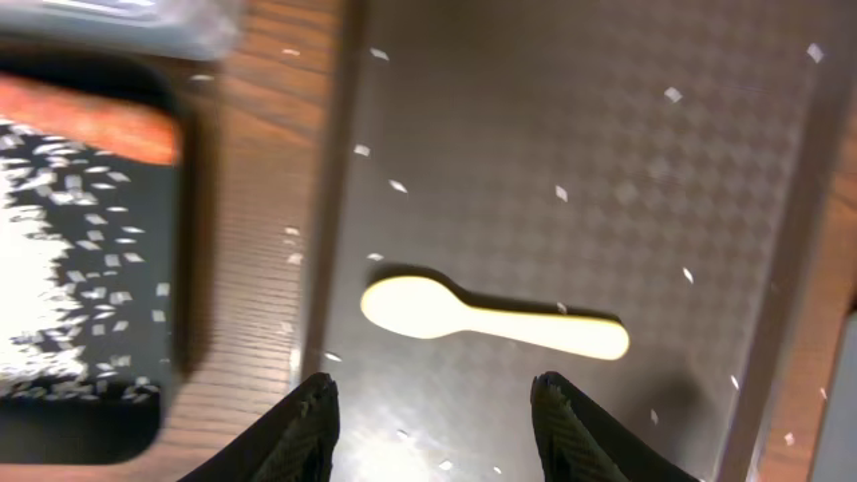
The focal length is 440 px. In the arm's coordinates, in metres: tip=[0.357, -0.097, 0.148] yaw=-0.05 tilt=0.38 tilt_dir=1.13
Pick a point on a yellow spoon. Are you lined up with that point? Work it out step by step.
Yellow spoon: at (409, 303)
Going straight down, the gripper lands at: (388, 272)
Offset right in the picture ≈ 0.011 m
Offset up in the picture ≈ -0.015 m
Picture right, in the arm's axes = (cos(yaw), sin(yaw)) = (cos(-0.05), sin(-0.05)) = (0.999, -0.050)
Picture up, in the arm's axes = (-sin(yaw), cos(yaw)) = (0.050, 0.999)
Move = offset right × picture right + offset up × picture up = 0.011 × (0.999, -0.050) + (-0.015) × (0.050, 0.999) = (0.010, -0.016) m
Target = tip + move = (0.357, -0.097) + (0.010, -0.016) = (0.367, -0.113) m
Distance to move = √(0.010² + (-0.016)²) = 0.019 m
Lined up (within 0.02 m)? 0.019 < 0.02, so yes
